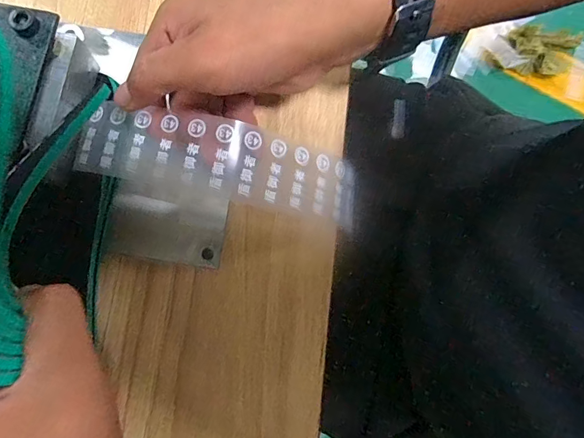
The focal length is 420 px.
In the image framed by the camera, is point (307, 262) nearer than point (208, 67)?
No

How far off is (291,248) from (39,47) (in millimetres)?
173

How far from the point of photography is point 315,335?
252 mm

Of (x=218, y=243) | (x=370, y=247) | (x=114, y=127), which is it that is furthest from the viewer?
(x=370, y=247)

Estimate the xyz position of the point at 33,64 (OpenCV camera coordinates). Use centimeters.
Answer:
(-12.4, -7.4, 18.0)

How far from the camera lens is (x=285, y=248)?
25.7cm

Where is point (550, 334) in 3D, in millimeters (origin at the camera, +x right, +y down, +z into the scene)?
(191, 85, 357)

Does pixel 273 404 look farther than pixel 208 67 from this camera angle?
Yes

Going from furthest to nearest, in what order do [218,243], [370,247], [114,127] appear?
[370,247]
[218,243]
[114,127]

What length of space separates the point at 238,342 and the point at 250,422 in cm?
4.2

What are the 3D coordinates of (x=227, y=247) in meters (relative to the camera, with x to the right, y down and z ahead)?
(-0.040, 0.017, 0.251)

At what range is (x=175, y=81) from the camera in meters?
0.186

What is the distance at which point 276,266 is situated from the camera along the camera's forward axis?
254 millimetres

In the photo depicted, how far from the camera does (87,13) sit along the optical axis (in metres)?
0.255

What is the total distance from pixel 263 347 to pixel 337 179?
0.108 metres

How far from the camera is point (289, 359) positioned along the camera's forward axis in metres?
0.250

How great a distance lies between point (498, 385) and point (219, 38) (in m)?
0.329

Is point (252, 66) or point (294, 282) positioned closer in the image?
point (252, 66)

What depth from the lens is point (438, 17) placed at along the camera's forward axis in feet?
0.722

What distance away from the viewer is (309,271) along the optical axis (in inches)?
10.10

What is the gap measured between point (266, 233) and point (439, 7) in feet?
0.499

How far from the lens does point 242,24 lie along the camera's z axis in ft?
0.599

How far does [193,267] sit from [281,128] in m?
0.101
